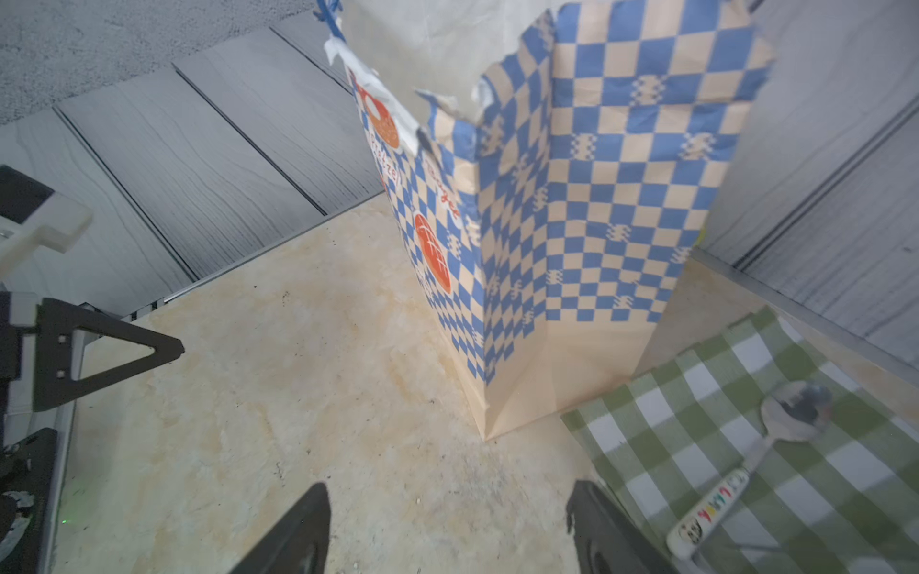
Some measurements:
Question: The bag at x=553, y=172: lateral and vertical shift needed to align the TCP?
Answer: 1.8 inches to the right and 2.8 inches up to line up with the bag.

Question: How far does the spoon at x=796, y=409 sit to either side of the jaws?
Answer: Around 10.3 inches to the right.

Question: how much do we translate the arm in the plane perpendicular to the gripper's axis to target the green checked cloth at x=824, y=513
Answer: Shift it 9.9 inches to the right and 5.0 inches down.

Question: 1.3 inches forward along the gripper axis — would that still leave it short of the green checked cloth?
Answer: yes

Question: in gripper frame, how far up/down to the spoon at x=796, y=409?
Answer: The gripper's vertical error to the spoon at x=796, y=409, expressed in its own frame, is 3.5 inches down.

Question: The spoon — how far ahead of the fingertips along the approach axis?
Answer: Close to 5.0 inches.

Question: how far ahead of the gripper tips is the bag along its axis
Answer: 4.1 inches in the pointing direction.

